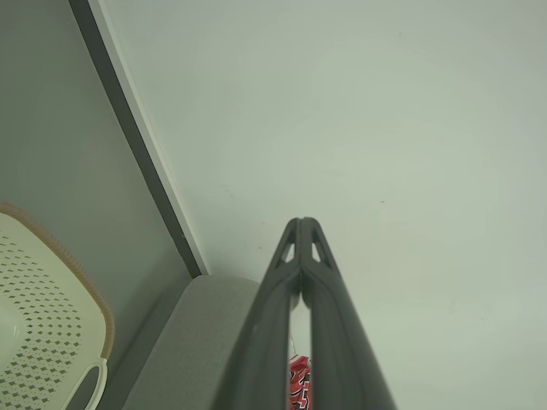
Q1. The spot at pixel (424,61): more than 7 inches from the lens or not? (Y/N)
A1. Y.

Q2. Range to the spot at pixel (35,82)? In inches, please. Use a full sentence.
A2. From the look of it, the spot at pixel (35,82) is 18.0 inches from the camera.

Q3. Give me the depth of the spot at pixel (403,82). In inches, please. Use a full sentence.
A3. The picture puts the spot at pixel (403,82) at a depth of 18.0 inches.

